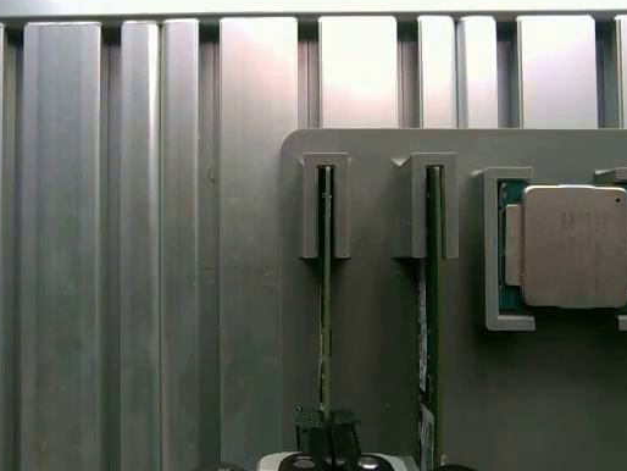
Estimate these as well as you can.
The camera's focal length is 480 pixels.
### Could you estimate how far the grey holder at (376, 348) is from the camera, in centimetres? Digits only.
18.0

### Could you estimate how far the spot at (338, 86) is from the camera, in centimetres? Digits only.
19.1

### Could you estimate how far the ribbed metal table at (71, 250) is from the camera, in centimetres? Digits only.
18.7

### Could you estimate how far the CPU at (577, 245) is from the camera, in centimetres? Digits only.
16.9

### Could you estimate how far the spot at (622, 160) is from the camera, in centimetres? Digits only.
18.6

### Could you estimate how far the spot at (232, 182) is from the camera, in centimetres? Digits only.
18.8

